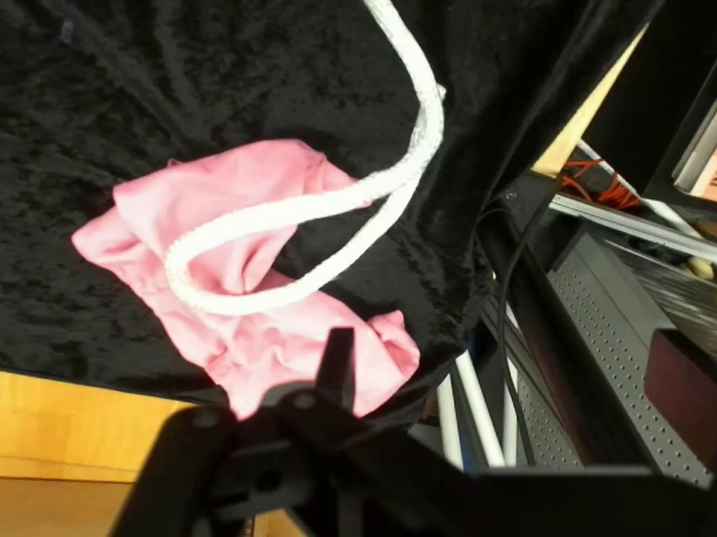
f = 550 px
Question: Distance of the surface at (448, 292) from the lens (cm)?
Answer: The surface at (448, 292) sits about 43 cm away.

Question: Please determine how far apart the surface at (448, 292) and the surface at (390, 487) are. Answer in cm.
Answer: Estimated: 36 cm.

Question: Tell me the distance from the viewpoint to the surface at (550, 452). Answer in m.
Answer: 1.12 m from the camera.

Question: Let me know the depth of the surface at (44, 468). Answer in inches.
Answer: I'd estimate 22 in.

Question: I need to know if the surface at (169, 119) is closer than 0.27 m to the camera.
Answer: No

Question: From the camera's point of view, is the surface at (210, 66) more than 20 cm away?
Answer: Yes

